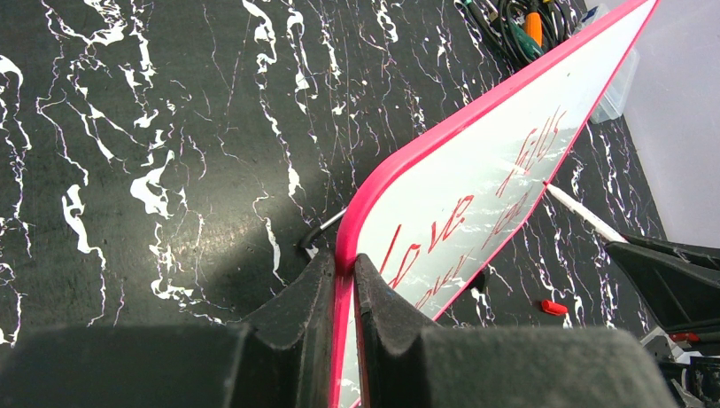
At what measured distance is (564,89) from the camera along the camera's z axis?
239 millimetres

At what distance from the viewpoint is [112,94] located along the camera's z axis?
305mm

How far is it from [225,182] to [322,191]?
9.5cm

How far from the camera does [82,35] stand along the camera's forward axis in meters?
0.30

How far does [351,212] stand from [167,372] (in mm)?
98

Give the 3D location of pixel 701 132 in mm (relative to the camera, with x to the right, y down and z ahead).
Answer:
(615, -128, 700)

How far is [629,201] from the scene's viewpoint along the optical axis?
69.7 cm

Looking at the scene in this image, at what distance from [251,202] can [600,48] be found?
0.935ft

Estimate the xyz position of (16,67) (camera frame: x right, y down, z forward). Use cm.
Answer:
(-25.6, -10.1, 27.6)

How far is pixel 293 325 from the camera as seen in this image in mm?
76

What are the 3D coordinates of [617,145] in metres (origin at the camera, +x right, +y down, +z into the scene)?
(0.479, -0.109, 0.720)

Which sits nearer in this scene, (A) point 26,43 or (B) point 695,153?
(A) point 26,43

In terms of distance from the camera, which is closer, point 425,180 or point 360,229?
point 360,229

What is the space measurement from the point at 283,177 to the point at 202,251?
0.332 ft

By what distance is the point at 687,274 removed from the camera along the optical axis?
29.8 centimetres

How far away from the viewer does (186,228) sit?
12.23 inches

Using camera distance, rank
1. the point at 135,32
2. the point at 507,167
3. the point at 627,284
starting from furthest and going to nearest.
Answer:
1. the point at 627,284
2. the point at 135,32
3. the point at 507,167

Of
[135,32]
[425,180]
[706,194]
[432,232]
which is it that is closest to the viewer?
[425,180]

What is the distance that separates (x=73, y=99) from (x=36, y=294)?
0.487 feet

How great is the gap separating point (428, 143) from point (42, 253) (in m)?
0.28

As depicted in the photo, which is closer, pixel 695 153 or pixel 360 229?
pixel 360 229

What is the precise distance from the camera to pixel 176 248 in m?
0.30

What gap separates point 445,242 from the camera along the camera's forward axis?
237mm
